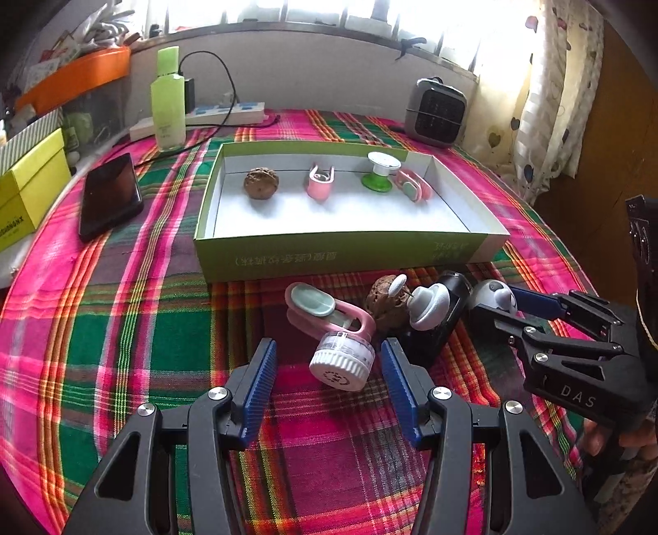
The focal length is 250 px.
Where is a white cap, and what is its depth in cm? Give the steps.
Location: (344, 359)
Edges: (317, 349), (369, 372)
Size in pixels = √((369 - 317)² + (372 - 349)²) = 57 px
Physical size ≈ 2.5 cm
Distance = focal length · physical size / size in pixels = 250 · 2.5 / 57 = 11.0 cm
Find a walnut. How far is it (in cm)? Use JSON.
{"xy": [261, 181], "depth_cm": 19.1}
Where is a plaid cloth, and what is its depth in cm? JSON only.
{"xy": [113, 324], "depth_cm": 11.4}
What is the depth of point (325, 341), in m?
0.112
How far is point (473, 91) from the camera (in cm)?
52.0
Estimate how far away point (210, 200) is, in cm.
16.0
